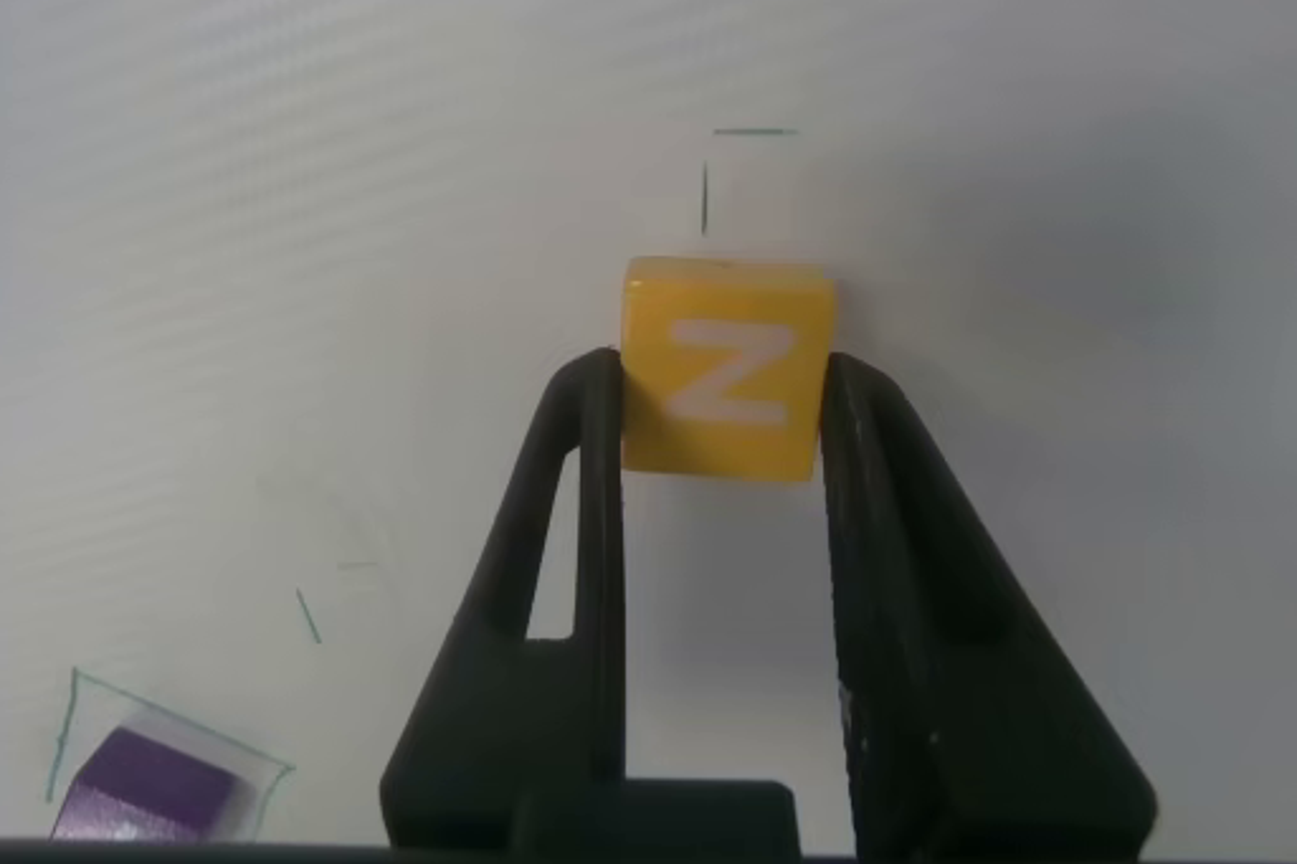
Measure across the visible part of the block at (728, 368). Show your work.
Actual span ≈ 3.0 cm
Opposite edges: (624, 362), (822, 375)
Apparent span = √((822 − 624)² + (375 − 362)²) = 198 px
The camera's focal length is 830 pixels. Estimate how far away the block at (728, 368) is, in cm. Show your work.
Distance from the camera = focal length × actual span ÷ apparent span = 830 × 3.0 ÷ 198 = 12.6 cm
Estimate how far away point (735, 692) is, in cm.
17.7
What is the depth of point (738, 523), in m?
0.16
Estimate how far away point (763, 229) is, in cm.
13.6
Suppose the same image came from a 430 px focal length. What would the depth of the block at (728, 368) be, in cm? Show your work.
Distance from the camera = focal length × actual span ÷ apparent span = 430 × 3.0 ÷ 198 = 6.5 cm
